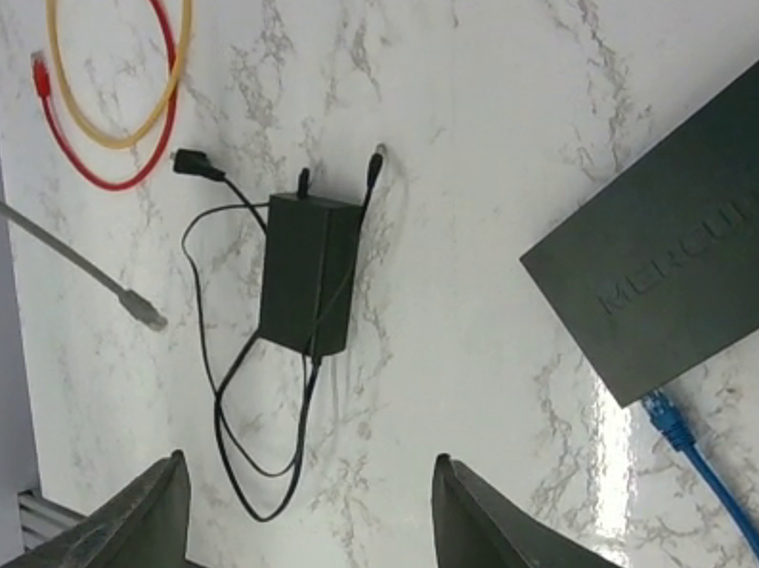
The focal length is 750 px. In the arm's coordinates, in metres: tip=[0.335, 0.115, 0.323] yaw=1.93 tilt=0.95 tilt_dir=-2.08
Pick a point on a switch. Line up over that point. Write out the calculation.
Switch: at (733, 218)
Where the gripper would land: (706, 325)
Gap right in the image: about 0.007 m
Gap up in the image: about 0.051 m
Image right, in the arm's axes = (cos(yaw), sin(yaw)) = (cos(1.93), sin(1.93)) = (-0.352, 0.936)
Image up, in the arm's axes = (-sin(yaw), cos(yaw)) = (-0.936, -0.352)
Move = gap right * image right + gap up * image up = 0.007 * (-0.352, 0.936) + 0.051 * (-0.936, -0.352) = (-0.050, -0.011) m
Target = tip + move = (0.335, 0.115) + (-0.050, -0.011) = (0.285, 0.104) m
Distance to move = sqrt((-0.050)^2 + (-0.011)^2) = 0.051 m
Lined up already (within 0.02 m)? 0.051 >= 0.02, so no
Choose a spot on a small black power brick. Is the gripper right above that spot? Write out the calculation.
Small black power brick: at (310, 274)
Where the gripper would land: (706, 325)
Gap right in the image: about -0.248 m
Gap up in the image: about 0.015 m
Image right, in the arm's axes = (cos(yaw), sin(yaw)) = (cos(1.93), sin(1.93)) = (-0.352, 0.936)
Image up, in the arm's axes = (-sin(yaw), cos(yaw)) = (-0.936, -0.352)
Move = gap right * image right + gap up * image up = -0.248 * (-0.352, 0.936) + 0.015 * (-0.936, -0.352) = (0.073, -0.237) m
Target = tip + move = (0.335, 0.115) + (0.073, -0.237) = (0.408, -0.122) m
Distance to move = sqrt(0.073^2 + (-0.237)^2) = 0.248 m
Lined up (within 0.02 m)? 0.248 >= 0.02, so no
